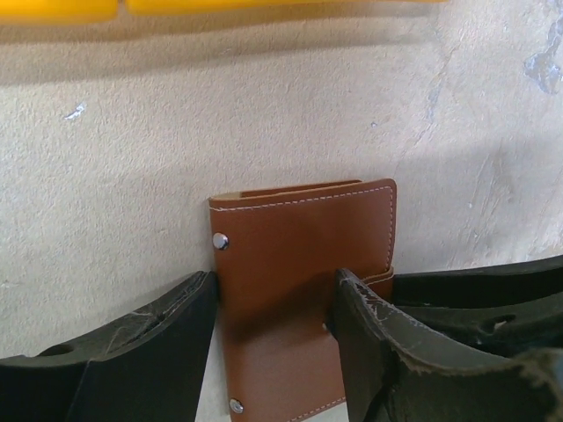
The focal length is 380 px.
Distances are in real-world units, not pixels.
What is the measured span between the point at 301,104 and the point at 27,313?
125 millimetres

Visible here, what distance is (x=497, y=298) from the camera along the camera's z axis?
0.139 metres

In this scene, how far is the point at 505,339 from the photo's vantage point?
0.093 metres

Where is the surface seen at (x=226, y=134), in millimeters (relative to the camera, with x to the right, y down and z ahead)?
(-21, -29, 144)

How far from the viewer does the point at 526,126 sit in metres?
0.210

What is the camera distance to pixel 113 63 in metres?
0.125

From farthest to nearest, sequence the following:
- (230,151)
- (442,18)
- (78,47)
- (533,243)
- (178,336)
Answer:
1. (533,243)
2. (442,18)
3. (230,151)
4. (78,47)
5. (178,336)

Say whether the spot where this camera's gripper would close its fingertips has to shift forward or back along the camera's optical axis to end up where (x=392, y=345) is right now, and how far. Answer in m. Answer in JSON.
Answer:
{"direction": "back", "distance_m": 0.073}

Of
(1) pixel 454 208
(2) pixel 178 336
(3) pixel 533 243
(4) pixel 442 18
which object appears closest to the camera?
(2) pixel 178 336

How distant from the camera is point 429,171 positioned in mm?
188

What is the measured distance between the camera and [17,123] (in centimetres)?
11.8

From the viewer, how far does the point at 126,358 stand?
6.8cm

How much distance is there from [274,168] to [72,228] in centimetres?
7.6

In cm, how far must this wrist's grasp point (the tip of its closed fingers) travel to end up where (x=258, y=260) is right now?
1.0

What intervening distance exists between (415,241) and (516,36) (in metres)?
0.119

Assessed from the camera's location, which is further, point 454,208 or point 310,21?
point 454,208

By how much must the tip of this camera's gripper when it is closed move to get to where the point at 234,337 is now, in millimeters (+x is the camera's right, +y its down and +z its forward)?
(-15, 24, 3)

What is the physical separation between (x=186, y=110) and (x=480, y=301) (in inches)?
5.25

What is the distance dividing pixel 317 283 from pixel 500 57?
0.150m

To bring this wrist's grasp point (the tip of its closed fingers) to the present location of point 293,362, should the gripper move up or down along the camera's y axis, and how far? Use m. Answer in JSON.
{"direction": "down", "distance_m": 0.040}

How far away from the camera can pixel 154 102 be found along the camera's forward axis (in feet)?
0.434

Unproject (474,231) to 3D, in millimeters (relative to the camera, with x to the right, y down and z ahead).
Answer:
(110, 12, 211)

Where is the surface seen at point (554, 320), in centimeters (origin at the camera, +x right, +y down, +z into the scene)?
(6.4, 2.6, 8.6)

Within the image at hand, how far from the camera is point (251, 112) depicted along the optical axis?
14.6 cm

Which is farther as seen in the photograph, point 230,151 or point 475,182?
point 475,182

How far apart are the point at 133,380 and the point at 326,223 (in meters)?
0.097
